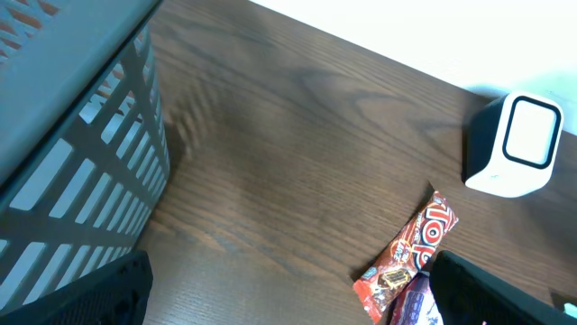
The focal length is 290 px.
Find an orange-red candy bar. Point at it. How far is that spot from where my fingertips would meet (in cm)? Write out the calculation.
Where the fingertips would meet: at (287, 267), depth: about 9.5 cm
Orange-red candy bar: at (409, 251), depth: about 34.7 cm
Forward = object depth - fingertip depth = 34.7 - 9.5 = 25.2 cm
Right of the fingertips: about 14.3 cm
Down from the fingertips: about 7.1 cm
Total distance = sqrt(forward^2 + right^2 + down^2) = sqrt(25.2^2 + 14.3^2 + 7.1^2) = 29.8 cm
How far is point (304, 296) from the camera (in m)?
0.328
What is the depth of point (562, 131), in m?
0.498
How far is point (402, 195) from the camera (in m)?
0.393
